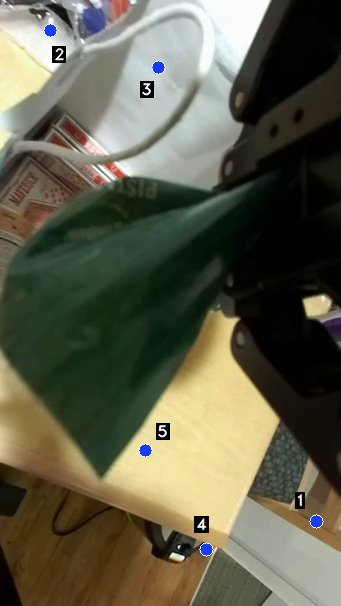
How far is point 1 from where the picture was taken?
Roughly 1115 millimeters.

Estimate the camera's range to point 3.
It's about 299 millimeters away.

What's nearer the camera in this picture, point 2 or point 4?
Point 2, by the look of it.

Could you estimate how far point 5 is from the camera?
I'd estimate 534 millimeters.

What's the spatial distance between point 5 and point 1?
Approximately 838 millimeters.

